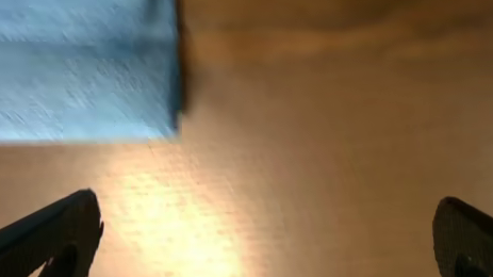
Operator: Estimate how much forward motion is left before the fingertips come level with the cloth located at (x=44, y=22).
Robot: 7.8 cm.
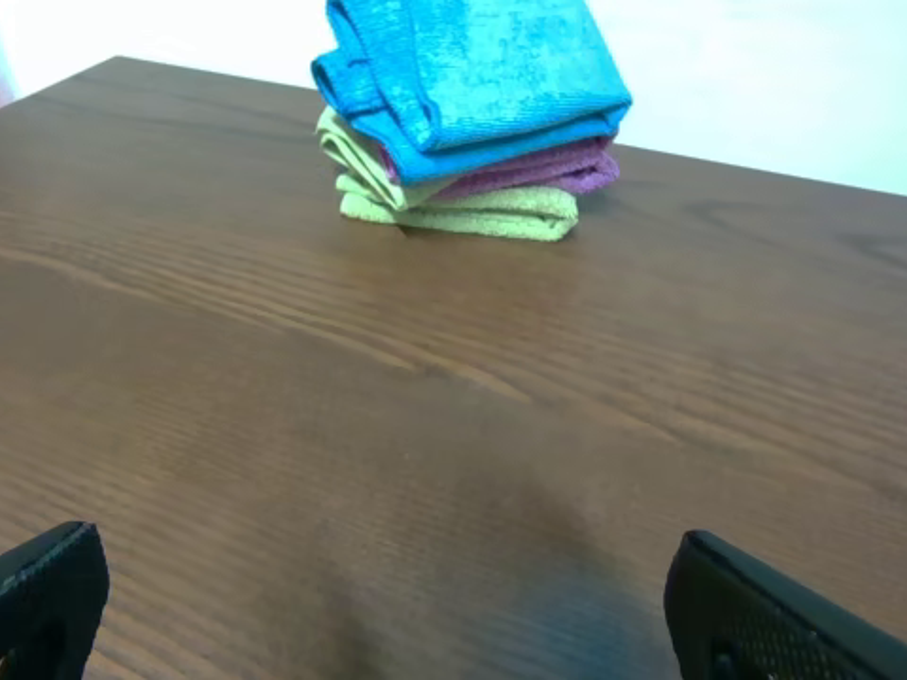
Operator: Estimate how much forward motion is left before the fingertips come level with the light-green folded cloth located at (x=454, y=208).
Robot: 34.4 cm.
